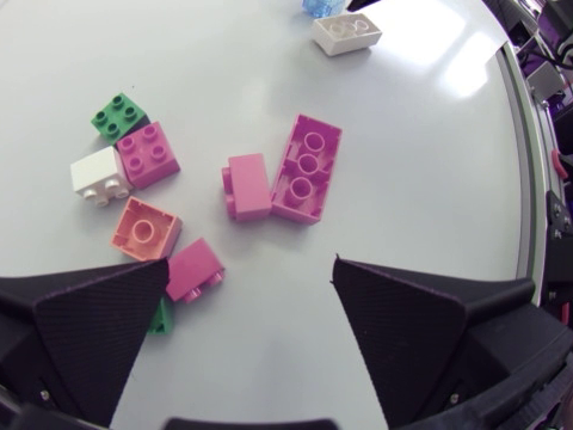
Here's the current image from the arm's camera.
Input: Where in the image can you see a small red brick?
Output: column 145, row 231
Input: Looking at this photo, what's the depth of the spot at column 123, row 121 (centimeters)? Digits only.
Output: 14.7
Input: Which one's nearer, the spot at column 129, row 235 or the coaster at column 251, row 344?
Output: No coaster in view.
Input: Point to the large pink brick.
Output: column 306, row 167
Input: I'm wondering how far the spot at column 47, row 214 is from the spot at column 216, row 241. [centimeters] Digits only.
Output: 13.2
